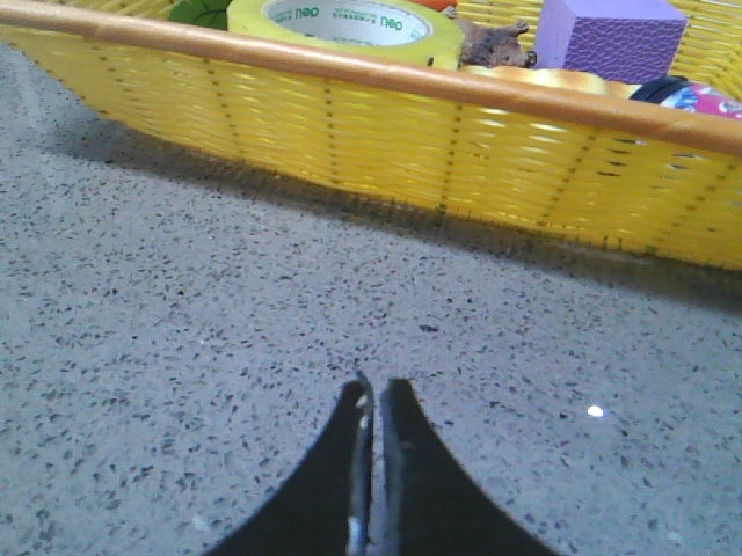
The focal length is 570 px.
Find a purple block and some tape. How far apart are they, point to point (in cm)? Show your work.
Purple block: at (610, 35), depth ≈ 30.3 cm
Tape: at (349, 24), depth ≈ 31.2 cm
Offset across the image ≈ 13.9 cm
Depth offset = 31.2 − 30.3 = 0.9 cm
Straight-line distance = √(offset across the image² + depth offset²) = √(13.9² + 0.9²) = 13.9 cm
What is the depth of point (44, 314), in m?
0.18
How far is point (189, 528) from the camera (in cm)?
13.0
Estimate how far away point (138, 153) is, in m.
0.26
